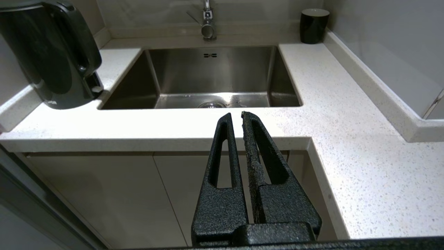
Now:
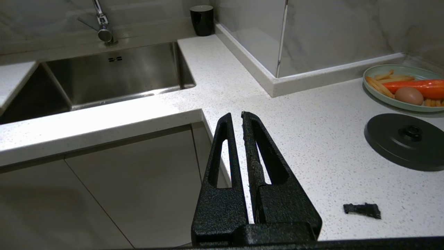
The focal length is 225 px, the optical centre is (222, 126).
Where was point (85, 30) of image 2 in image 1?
[187, 23]
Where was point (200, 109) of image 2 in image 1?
[309, 138]
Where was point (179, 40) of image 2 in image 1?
[280, 45]
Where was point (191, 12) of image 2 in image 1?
[302, 16]
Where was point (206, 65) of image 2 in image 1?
[315, 81]
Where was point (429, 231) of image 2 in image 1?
out of view
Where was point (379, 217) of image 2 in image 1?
out of view
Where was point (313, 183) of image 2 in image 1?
out of view
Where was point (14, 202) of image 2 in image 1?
[103, 182]
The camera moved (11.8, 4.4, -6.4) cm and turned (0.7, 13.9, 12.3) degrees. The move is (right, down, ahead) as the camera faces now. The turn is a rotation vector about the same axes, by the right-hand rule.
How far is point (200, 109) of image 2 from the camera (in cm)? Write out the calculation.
In image 1: (309, 138)
Lens distortion: small
Corrected for the turn = (309, 138) rotated by (-0.7, -13.9, -12.3) degrees = (252, 128)
Parallax in x = 252 - 200 = 52 px
Pixels from centre = 252 - 222 = 30 px
Depth = (focal length * move right - pixels from centre * move ahead) / parallax = (225 * 11.8 - 30 * (-6.4)) / 52 = (2655 - (-192)) / 52 = 2847 / 52 = 54.8 cm
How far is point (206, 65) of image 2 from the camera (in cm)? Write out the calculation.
In image 1: (315, 81)
Lens distortion: small
Corrected for the turn = (315, 81) rotated by (-0.7, -13.9, -12.3) degrees = (246, 75)
Parallax in x = 246 - 206 = 40 px
Pixels from centre = 246 - 222 = 24 px
Depth = (focal length * move right - pixels from centre * move ahead) / parallax = (225 * 11.8 - 24 * (-6.4)) / 40 = (2655 - (-153.6)) / 40 = 2808.6 / 40 = 70.2 cm
